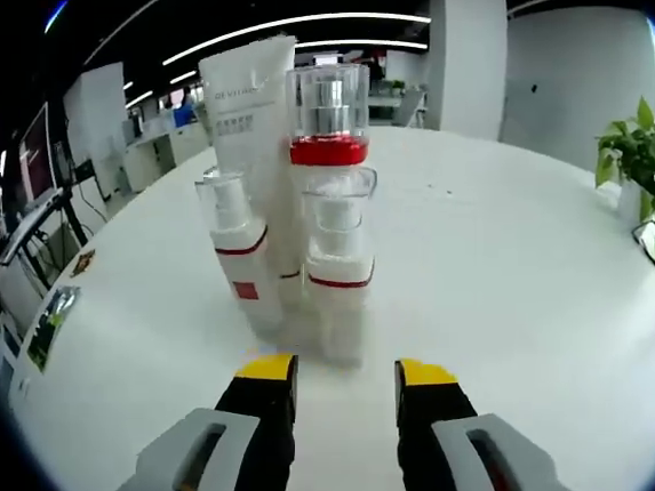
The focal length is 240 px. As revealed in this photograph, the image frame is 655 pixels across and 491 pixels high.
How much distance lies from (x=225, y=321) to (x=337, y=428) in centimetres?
12.4

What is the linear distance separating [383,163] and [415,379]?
445mm

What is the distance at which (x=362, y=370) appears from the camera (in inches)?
5.79

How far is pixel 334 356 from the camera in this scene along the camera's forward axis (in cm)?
15.7

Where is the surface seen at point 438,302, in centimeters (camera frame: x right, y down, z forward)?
(9.4, 4.8, 18.7)

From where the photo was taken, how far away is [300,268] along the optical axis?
172 millimetres

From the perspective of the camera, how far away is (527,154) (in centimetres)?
63.2

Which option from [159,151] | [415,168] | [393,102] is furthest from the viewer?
[159,151]

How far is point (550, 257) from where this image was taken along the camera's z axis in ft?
0.692

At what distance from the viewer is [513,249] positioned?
0.752 ft

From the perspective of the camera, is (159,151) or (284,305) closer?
(284,305)

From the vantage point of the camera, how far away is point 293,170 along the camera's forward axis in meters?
0.118

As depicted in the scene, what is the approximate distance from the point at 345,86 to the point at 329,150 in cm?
3.3

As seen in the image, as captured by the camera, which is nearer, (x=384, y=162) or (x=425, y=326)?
(x=425, y=326)

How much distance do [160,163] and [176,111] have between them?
1021 mm

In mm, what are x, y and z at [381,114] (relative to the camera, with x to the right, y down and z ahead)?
(559, -1428, 2308)

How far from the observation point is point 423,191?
352 mm

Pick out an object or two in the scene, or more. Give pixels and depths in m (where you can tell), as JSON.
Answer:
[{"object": "tall tube", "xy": [248, 110], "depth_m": 0.109}, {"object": "white table", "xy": [514, 292], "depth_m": 0.181}, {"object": "bottles", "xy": [302, 228]}]
